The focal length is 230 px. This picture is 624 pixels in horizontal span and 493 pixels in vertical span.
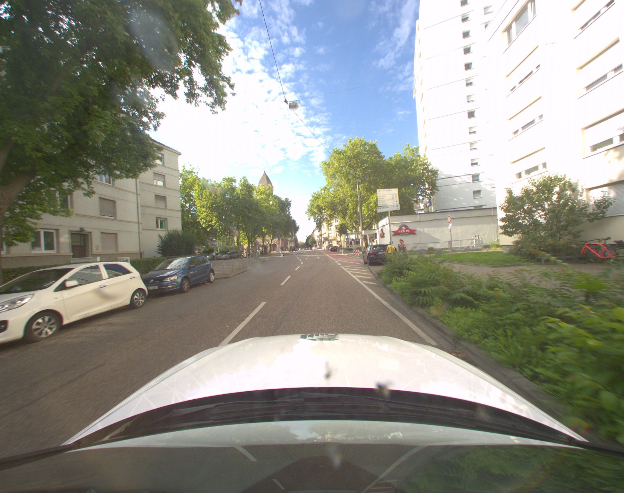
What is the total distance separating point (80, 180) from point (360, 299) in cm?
1169

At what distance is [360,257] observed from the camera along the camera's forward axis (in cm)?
2624

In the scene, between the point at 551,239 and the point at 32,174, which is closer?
the point at 32,174

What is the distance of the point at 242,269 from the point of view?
1787cm

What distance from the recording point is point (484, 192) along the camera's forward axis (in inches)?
1558

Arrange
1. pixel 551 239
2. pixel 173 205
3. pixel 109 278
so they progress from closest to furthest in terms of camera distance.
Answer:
pixel 109 278 → pixel 551 239 → pixel 173 205

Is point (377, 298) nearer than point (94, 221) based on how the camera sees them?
Yes

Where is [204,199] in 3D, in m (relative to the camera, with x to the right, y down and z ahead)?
(-20.43, -8.21, 42.81)

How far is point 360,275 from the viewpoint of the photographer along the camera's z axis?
37.9ft

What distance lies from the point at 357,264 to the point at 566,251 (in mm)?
11333

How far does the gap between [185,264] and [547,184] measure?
17.4 metres

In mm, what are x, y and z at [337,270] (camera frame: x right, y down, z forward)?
(1288, 1545, 14292)

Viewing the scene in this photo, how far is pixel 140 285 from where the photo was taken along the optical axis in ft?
23.3

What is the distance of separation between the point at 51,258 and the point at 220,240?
152ft

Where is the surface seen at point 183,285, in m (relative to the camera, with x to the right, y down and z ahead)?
(-5.20, 1.57, 9.14)

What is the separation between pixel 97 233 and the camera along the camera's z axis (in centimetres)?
1968

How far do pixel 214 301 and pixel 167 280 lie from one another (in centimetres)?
319

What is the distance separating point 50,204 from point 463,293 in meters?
14.5

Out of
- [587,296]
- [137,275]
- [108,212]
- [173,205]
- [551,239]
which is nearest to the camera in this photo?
[587,296]

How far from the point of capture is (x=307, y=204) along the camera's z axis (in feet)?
145

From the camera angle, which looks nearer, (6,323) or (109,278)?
(6,323)

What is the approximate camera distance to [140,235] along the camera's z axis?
24393 mm

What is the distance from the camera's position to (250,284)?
10.0m
